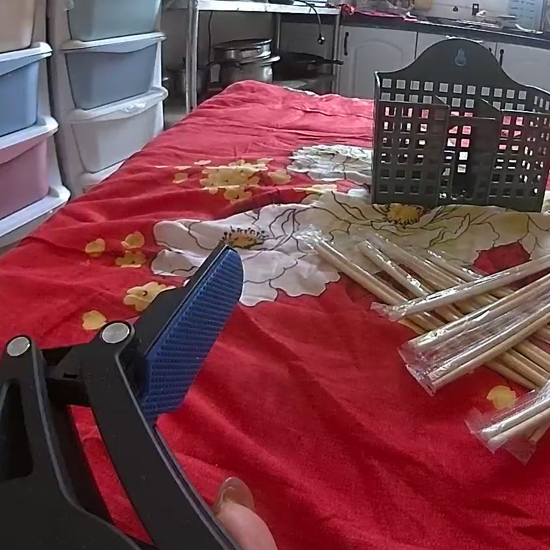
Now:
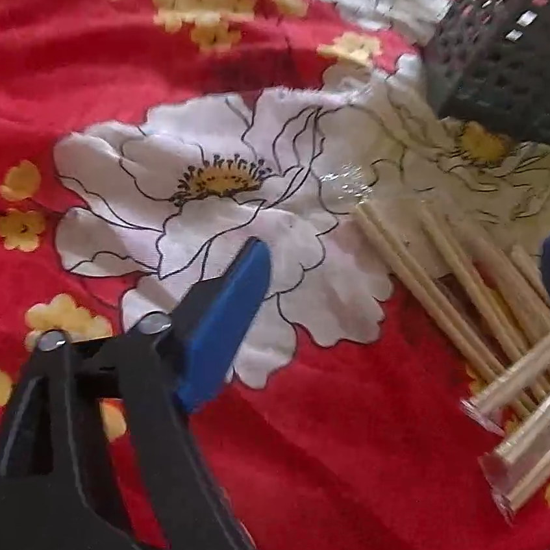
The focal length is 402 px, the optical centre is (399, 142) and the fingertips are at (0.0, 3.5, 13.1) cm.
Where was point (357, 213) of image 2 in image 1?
[318, 248]
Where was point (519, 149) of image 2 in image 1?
[433, 210]
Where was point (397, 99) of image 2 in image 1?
[341, 200]
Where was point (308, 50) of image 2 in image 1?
[289, 191]
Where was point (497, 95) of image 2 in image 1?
[403, 183]
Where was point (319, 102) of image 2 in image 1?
[294, 207]
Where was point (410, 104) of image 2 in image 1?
[350, 202]
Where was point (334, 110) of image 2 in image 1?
[303, 210]
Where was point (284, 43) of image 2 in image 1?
[276, 191]
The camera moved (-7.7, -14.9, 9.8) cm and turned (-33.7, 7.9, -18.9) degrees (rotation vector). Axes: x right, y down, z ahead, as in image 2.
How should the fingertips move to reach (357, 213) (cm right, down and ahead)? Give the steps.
In image 1: (318, 248)
Lens distortion: small
Corrected for the turn = (318, 248) rotated by (33.7, -7.9, 18.9) degrees = (262, -39)
Disparity in y = -39 - 213 = -252 px
Pixels from centre = -39 - 142 = -181 px
Depth = (focal length * move down - pixels from centre * move ahead) / disparity = (402 * (-14.9) - (-181) * 9.8) / (-252) = (-5989.8 - (-1773.8)) / (-252) = -4216 / (-252) = 16.7 cm
Right of the camera = (x - centre x) * depth / focal length = (357 - 399) * 16.7 / 402 = -1.7 cm
Down from the camera = (y - centre y) * depth / focal length = (213 - 142) * 16.7 / 402 = 2.9 cm
Offset = (right, down, depth) - fingertips = (-1.7, 2.9, 16.7) - (0.0, 3.5, 13.1) = (-1.7, -0.6, 3.6) cm
Would closing now pinch that exact spot? no
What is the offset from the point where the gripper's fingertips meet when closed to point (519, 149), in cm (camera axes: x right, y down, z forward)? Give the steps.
In image 1: (433, 210)
Lens distortion: small
Corrected for the turn = (433, 210) rotated by (33.7, -7.9, 18.9) degrees = (394, -35)
Disparity in y = -35 - 149 = -184 px
Pixels from centre = -35 - 142 = -177 px
Depth = (focal length * move down - pixels from centre * move ahead) / disparity = (402 * (-14.9) - (-177) * 9.8) / (-184) = (-5989.8 - (-1734.6)) / (-184) = -4255.2 / (-184) = 23.1 cm
Right of the camera ≈ 7.1 cm
Down from the camera ≈ 0.4 cm
Offset = (right, down, depth) - fingertips = (7.1, 0.4, 23.1) - (0.0, 3.5, 13.1) = (7.1, -3.1, 10.0) cm
Would closing now pinch that exact spot? no
